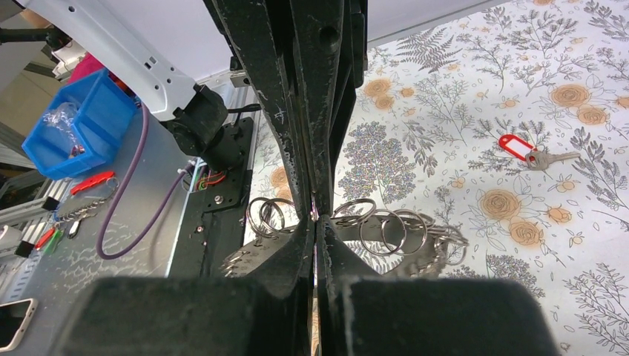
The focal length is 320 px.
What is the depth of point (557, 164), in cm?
36.2
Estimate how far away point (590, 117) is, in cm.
37.7
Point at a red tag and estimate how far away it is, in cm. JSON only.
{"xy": [514, 144], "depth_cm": 39.2}
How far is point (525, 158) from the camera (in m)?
0.376
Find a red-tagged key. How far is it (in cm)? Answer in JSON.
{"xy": [101, 177], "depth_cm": 69.0}
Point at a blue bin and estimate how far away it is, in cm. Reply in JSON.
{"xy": [105, 107], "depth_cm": 73.9}
